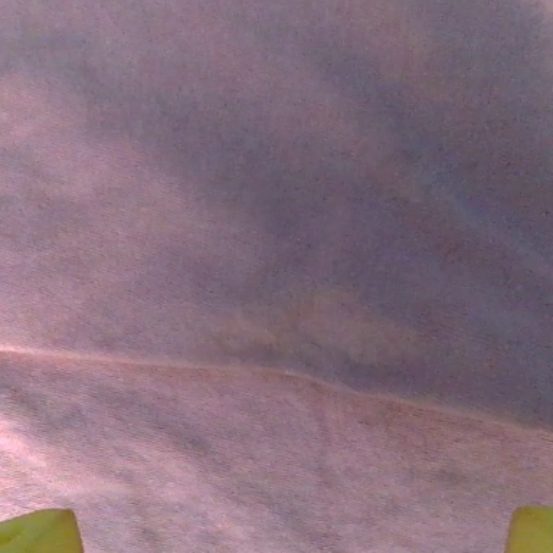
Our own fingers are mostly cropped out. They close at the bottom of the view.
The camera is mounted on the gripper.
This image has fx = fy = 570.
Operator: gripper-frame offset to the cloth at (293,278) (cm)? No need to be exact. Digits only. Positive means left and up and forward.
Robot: [+0, +2, +5]
